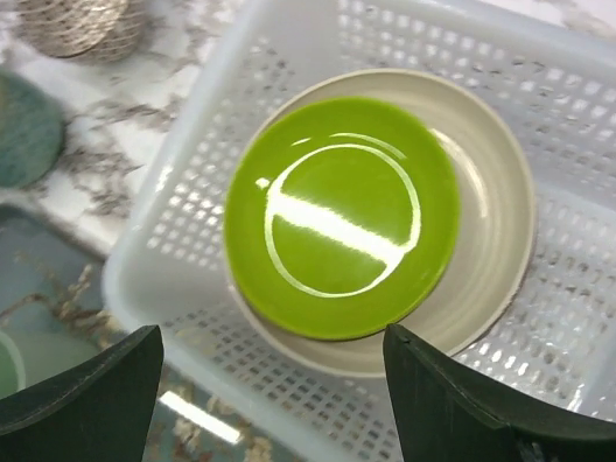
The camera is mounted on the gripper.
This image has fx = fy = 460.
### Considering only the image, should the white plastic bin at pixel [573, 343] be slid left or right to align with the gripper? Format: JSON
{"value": "left"}

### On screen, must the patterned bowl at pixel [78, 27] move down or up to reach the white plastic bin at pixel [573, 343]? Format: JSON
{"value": "down"}

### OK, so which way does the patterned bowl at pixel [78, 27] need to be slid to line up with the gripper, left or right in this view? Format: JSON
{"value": "right"}

